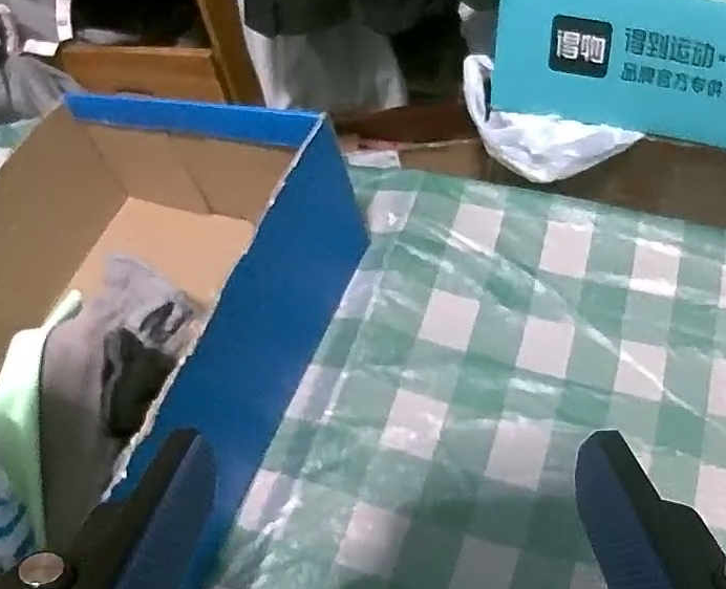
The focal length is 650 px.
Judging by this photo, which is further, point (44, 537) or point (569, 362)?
point (569, 362)

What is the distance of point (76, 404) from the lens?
332 mm

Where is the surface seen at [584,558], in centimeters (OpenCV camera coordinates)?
(11.5, 13.9, 30.5)

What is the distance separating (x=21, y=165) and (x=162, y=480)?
385 mm

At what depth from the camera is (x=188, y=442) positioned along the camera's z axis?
0.363ft

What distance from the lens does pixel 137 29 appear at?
107.2 centimetres

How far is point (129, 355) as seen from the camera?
0.301 m

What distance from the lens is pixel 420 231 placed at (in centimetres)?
41.9

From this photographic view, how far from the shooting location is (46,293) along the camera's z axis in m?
0.448

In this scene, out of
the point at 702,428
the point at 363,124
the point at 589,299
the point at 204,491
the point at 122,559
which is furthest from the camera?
the point at 363,124

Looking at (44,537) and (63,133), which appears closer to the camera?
(44,537)

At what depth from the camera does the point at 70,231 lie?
0.457m

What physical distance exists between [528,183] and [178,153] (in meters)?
0.345

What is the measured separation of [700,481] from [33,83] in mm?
1080

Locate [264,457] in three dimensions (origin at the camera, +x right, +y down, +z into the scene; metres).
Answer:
(-0.055, 0.091, 0.350)

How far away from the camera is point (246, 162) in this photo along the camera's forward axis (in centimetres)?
39.3

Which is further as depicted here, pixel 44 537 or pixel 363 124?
pixel 363 124

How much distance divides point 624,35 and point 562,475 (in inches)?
14.30

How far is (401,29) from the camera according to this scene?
2.050 ft

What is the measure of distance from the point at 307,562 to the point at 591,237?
0.263 m

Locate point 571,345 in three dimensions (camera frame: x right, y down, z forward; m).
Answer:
(0.124, 0.031, 0.372)

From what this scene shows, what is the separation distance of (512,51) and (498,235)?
0.210 metres

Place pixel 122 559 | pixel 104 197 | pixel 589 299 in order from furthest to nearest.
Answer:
pixel 104 197, pixel 589 299, pixel 122 559
